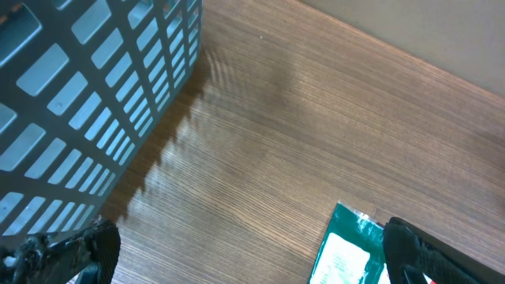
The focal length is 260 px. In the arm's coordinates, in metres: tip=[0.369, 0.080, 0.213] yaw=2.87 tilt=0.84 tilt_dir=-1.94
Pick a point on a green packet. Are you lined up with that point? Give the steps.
Green packet: pixel (349, 259)
Spot straight below the gripper: (231, 239)
Gap right in the image ~ 0.141 m
Gap up in the image ~ -0.021 m
Image right, in the arm's axes = (cos(yaw), sin(yaw)) = (cos(2.87), sin(2.87)) = (-0.963, 0.268)
Image up, in the arm's axes = (-sin(yaw), cos(yaw)) = (-0.268, -0.963)
Move = gap right * image right + gap up * image up = 0.141 * (-0.963, 0.268) + (-0.021) * (-0.268, -0.963) = (-0.130, 0.058) m
Goal = tip + move = (0.369, 0.080) + (-0.130, 0.058) = (0.239, 0.138) m
Distance to move = sqrt((-0.130)**2 + 0.058**2) = 0.142 m
Lined up (within 0.02 m)? 0.142 >= 0.02, so no
